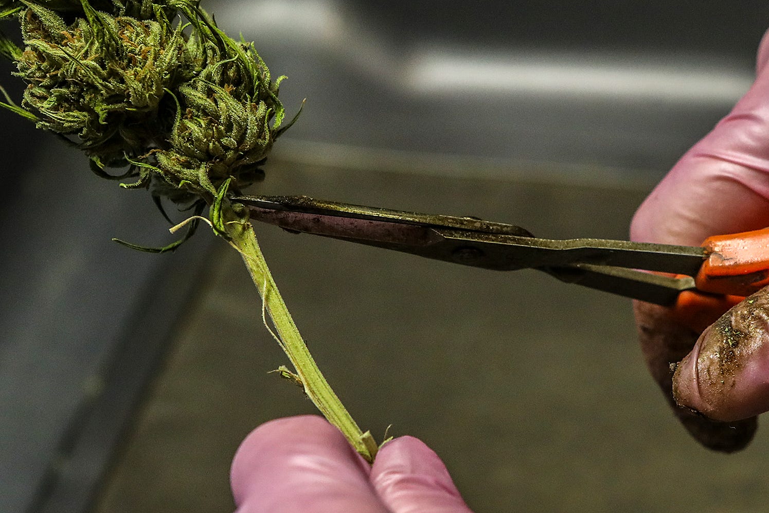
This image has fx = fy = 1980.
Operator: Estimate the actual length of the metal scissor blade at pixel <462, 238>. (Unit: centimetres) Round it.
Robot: 9
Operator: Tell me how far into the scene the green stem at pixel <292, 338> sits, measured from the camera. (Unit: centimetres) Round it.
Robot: 37
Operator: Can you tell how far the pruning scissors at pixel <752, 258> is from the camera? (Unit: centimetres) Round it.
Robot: 38
